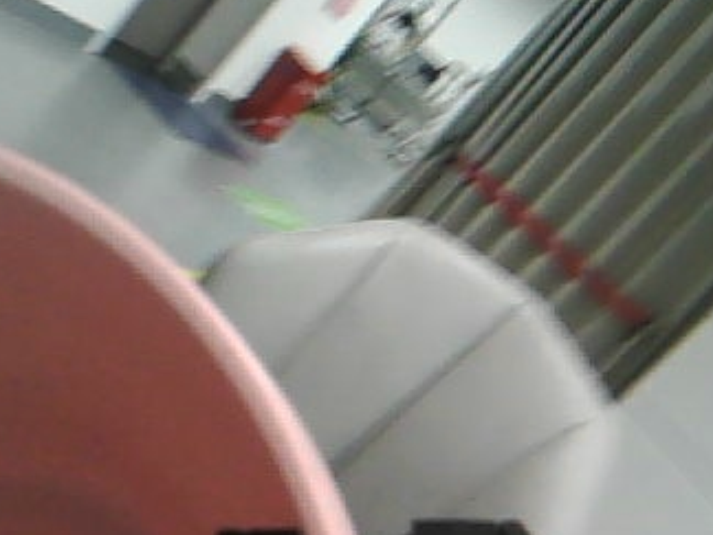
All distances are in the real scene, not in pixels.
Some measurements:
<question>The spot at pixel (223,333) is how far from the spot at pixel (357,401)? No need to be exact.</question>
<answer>106 centimetres</answer>
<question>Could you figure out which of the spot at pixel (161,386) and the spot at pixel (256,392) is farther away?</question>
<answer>the spot at pixel (161,386)</answer>
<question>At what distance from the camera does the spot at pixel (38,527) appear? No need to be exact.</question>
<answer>15 centimetres</answer>
